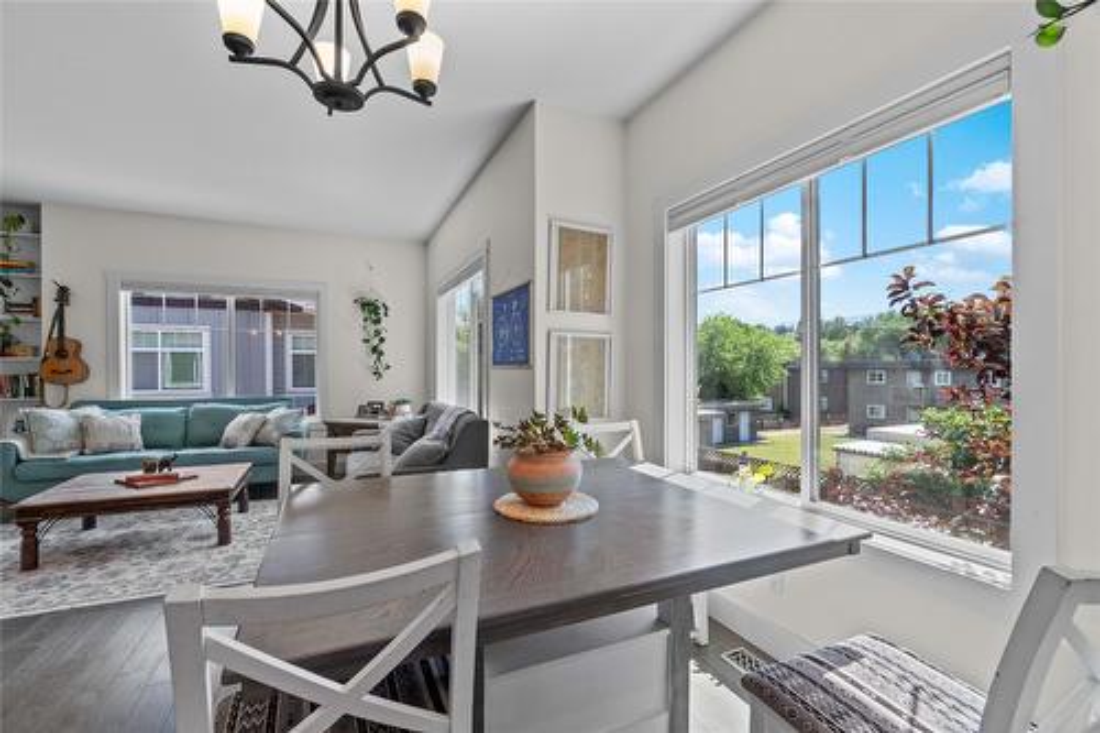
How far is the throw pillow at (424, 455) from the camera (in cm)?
319.9
